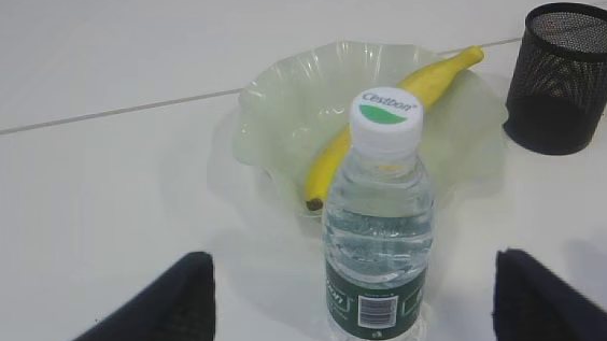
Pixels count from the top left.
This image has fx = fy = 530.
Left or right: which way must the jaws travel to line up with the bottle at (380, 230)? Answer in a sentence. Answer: With respect to the fingers, the bottle at (380, 230) is located on the right.
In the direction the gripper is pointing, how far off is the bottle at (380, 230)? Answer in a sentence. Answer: The forward distance from the fingertips along the tool axis to the bottle at (380, 230) is 12.0 cm.
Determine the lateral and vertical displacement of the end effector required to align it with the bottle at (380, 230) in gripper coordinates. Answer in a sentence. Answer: To center the bottle at (380, 230) on the tool axis, the gripper moves 1.4 cm to the right and 5.5 cm down.
